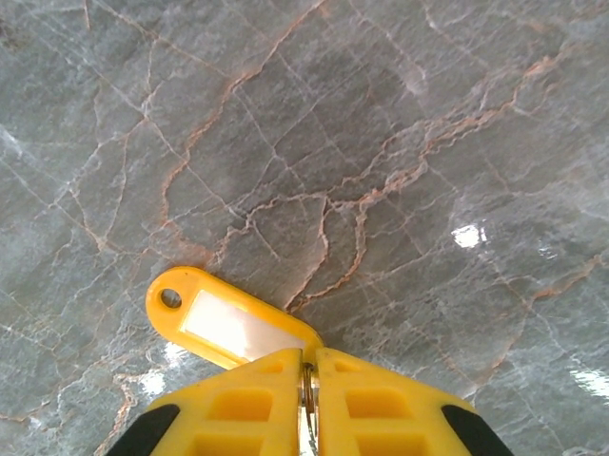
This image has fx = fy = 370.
<question>40 mm — is pixel x=388, y=182 closer than that to the camera?</question>
<answer>no</answer>
<question>how far away is the yellow-tagged key located at x=233, y=328 from the camera in this shot
(Unit: mm)</question>
<answer>about 95 mm</answer>
<question>What's the distance to pixel x=186, y=192 from the camera position, in mm?</question>
<answer>about 87 mm</answer>
<question>Using depth, how far is the yellow-tagged key located at x=233, y=328 from pixel x=30, y=20, in mm?</question>
<answer>about 82 mm</answer>
<question>At what distance from the camera does pixel x=30, y=20 appear, in mm?</question>
<answer>about 78 mm</answer>
<question>Based on this photo, what's the distance between pixel x=556, y=315 and pixel x=73, y=177, in mm?</question>
<answer>about 122 mm</answer>
<question>Where along the depth axis is pixel x=8, y=222, counting from the camera, in mm?</question>
<answer>about 92 mm</answer>
<question>What's the camera depth reading for pixel x=73, y=177, in mm?</question>
<answer>about 88 mm</answer>
